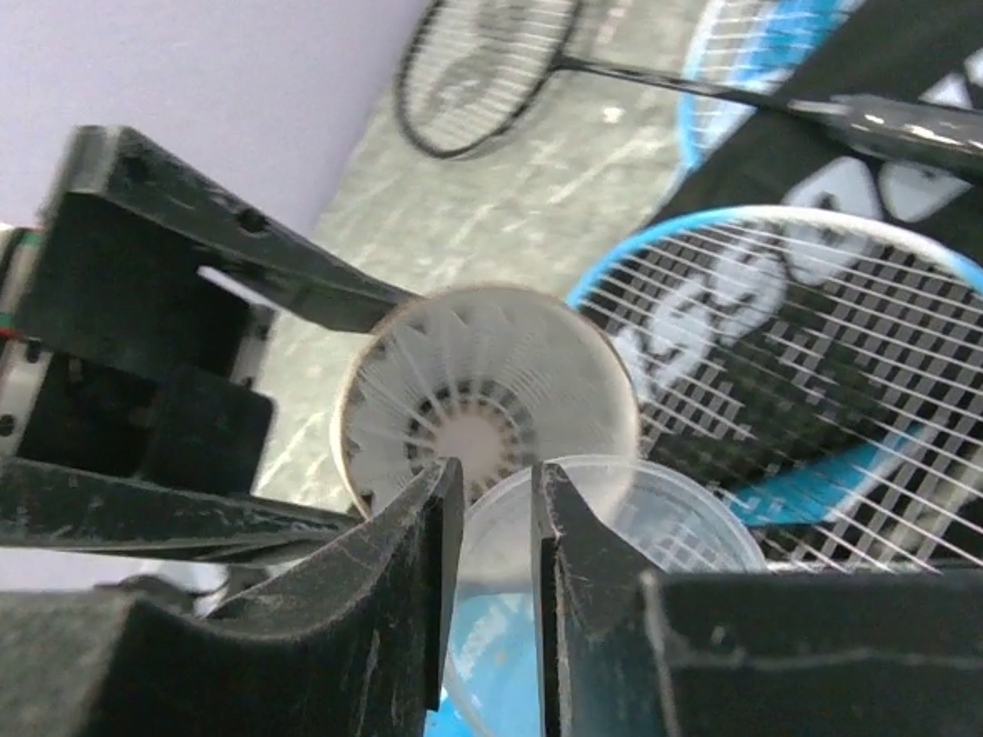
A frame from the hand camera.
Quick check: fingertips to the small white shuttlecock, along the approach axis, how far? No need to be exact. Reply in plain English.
Roughly 4 cm ahead of the tips.
